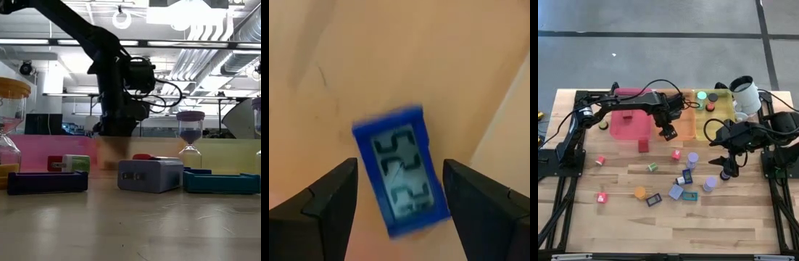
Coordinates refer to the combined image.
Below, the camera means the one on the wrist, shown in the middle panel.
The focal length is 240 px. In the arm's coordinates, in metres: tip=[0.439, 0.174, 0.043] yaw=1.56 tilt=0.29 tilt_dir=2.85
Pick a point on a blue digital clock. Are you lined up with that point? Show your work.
Blue digital clock: pixel (401, 172)
Spot straight below the gripper: (398, 169)
Offset right in the picture: about 0.001 m
Offset up in the picture: about -0.001 m
Picture right, in the arm's axes = (cos(yaw), sin(yaw)) = (cos(1.56), sin(1.56)) = (0.011, 1.000)
Picture up, in the arm's axes = (-sin(yaw), cos(yaw)) = (-1.000, 0.011)
Move = offset right * picture right + offset up * picture up = 0.001 * (0.011, 1.000) + (-0.001) * (-1.000, 0.011) = (0.001, 0.001) m
Goal = tip + move = (0.439, 0.174) + (0.001, 0.001) = (0.440, 0.175) m
Distance to move = sqrt(0.001^2 + 0.001^2) = 0.001 m
Lined up (within 0.02 m)? 0.001 < 0.02, so yes
